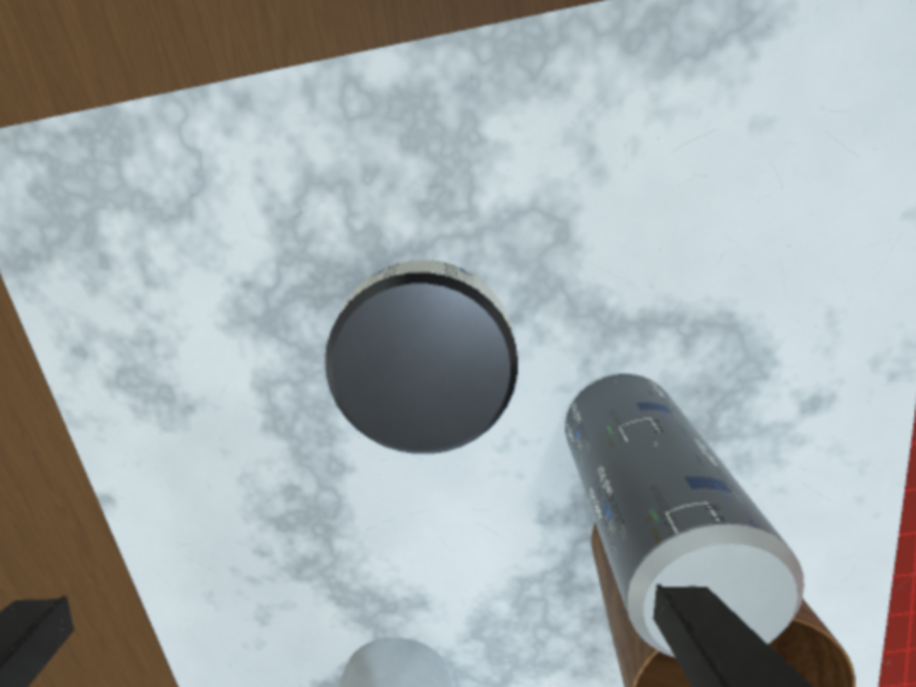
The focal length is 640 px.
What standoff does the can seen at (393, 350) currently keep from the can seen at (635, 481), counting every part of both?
3.4 cm
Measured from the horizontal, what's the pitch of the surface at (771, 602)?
0°
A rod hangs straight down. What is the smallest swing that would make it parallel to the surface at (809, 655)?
2°
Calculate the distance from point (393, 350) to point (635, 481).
11.1 cm
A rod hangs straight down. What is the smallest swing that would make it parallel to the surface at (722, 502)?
0°
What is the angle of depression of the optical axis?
72°
